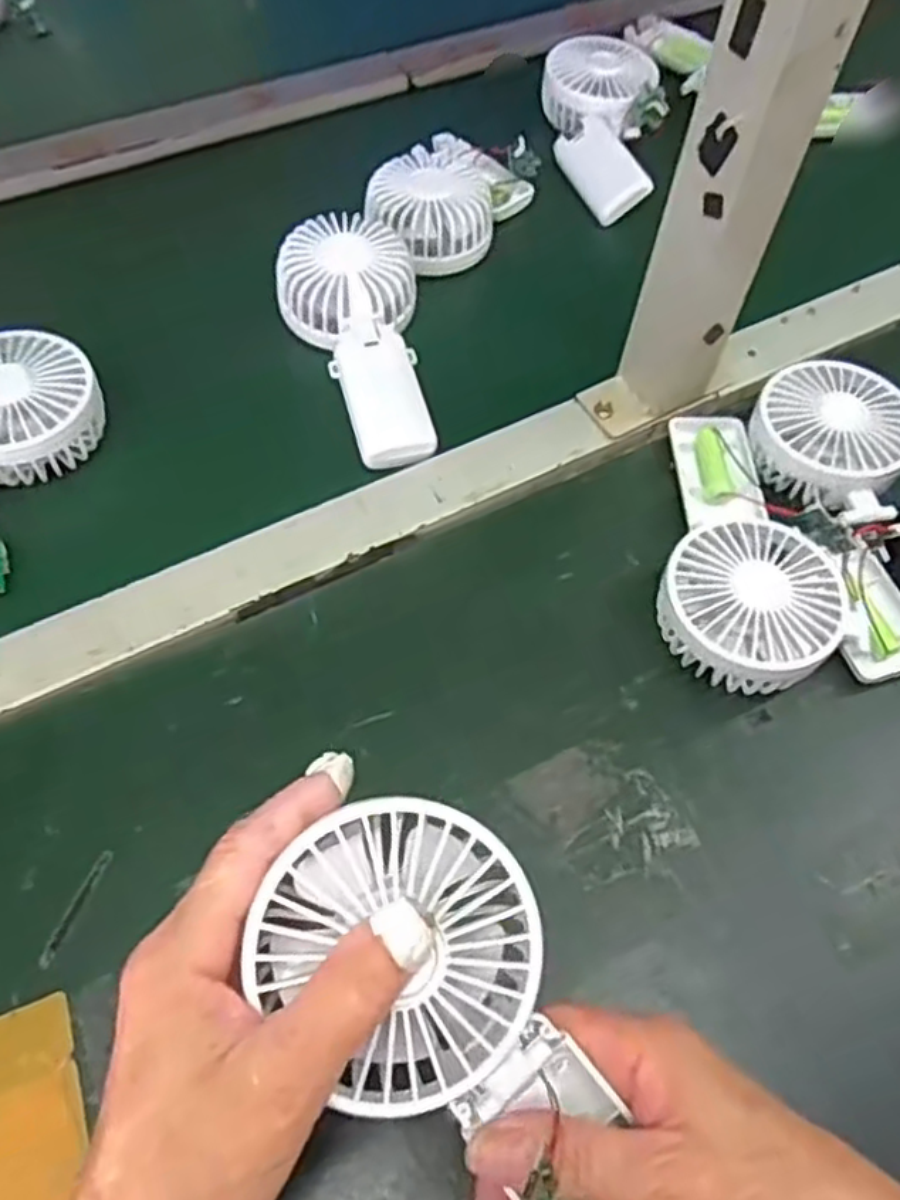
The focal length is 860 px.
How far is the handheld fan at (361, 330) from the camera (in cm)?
53.0
